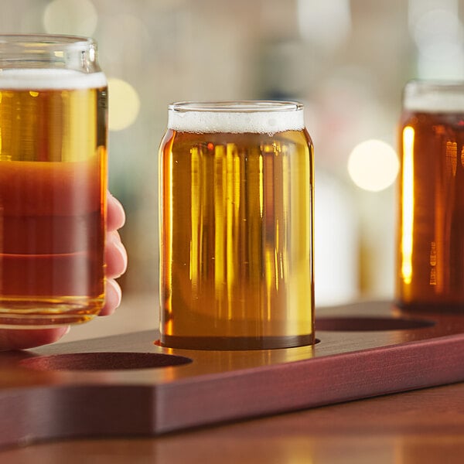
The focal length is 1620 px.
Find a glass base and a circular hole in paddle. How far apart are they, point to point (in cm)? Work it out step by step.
Glass base: at (236, 342), depth ≈ 57.3 cm
Circular hole in paddle: at (103, 361), depth ≈ 57.1 cm
Difference in the image plane ≈ 4.7 cm
Depth difference = 57.3 - 57.1 = 0.2 cm
Total distance = sqrt(difference in the image plane^2 + depth difference^2) = sqrt(4.7^2 + 0.2^2) = 4.7 cm
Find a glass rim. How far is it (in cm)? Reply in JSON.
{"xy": [236, 106], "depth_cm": 58.2}
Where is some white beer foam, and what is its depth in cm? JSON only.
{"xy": [237, 119], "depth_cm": 57.7}
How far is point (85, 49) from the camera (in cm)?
56.5
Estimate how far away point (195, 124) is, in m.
0.581
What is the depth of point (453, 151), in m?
0.687
